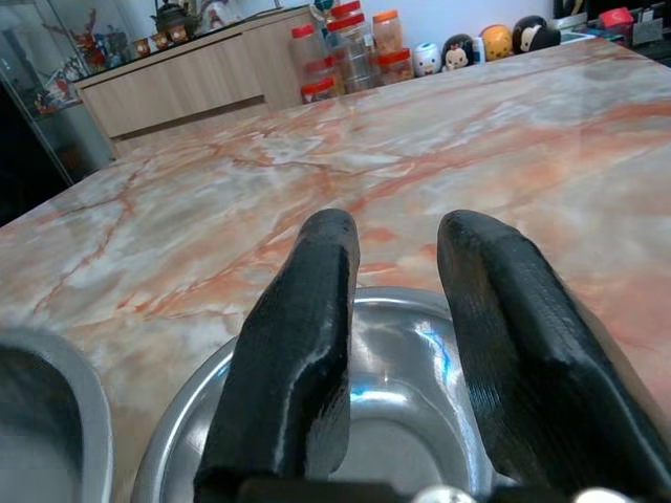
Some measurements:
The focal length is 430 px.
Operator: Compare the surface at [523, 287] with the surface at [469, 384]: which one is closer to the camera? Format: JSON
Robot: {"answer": "surface at [523, 287]"}
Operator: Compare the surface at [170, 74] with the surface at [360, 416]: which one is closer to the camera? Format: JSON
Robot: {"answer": "surface at [360, 416]"}
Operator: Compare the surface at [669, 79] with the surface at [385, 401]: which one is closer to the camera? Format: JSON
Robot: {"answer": "surface at [385, 401]"}
